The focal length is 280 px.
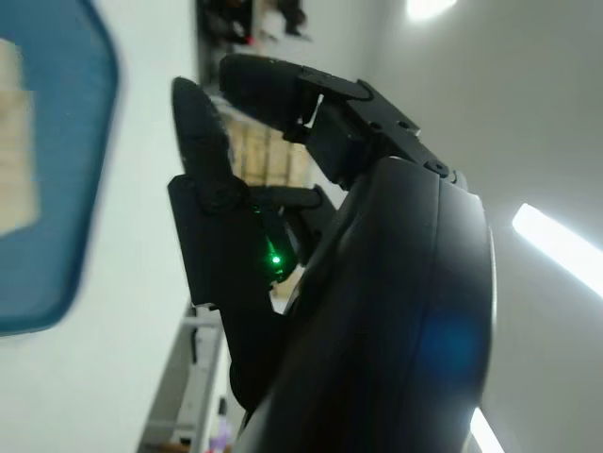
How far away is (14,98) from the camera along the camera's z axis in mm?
158

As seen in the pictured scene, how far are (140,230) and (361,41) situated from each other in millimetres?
4575

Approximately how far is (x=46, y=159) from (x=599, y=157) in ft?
8.284

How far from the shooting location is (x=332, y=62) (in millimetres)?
3989

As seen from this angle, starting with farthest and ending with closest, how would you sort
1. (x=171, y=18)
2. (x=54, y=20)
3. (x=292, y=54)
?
(x=292, y=54)
(x=171, y=18)
(x=54, y=20)

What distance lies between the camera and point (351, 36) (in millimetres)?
3956

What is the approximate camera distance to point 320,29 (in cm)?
392.7

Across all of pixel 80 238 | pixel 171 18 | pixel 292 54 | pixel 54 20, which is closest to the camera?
pixel 54 20

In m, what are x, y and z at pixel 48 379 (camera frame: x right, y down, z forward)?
(-0.186, 0.121, 0.212)

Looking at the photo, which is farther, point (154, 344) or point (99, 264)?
point (154, 344)

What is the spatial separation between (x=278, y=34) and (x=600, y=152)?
3.684m

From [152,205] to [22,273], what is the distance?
0.219 meters

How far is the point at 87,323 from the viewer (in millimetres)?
261

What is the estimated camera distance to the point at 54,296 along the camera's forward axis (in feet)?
0.685

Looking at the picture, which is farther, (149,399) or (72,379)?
(149,399)

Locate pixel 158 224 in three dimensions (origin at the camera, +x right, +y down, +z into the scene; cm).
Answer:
(-19.6, 0.4, 41.8)

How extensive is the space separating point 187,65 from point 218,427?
1418 millimetres

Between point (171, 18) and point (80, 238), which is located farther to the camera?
point (171, 18)

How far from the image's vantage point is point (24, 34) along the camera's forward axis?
15.8cm

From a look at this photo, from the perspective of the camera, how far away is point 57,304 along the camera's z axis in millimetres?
211

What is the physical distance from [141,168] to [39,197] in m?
0.168

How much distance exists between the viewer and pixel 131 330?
358 millimetres

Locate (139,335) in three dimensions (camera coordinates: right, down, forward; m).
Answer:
(-0.209, 0.157, 0.389)
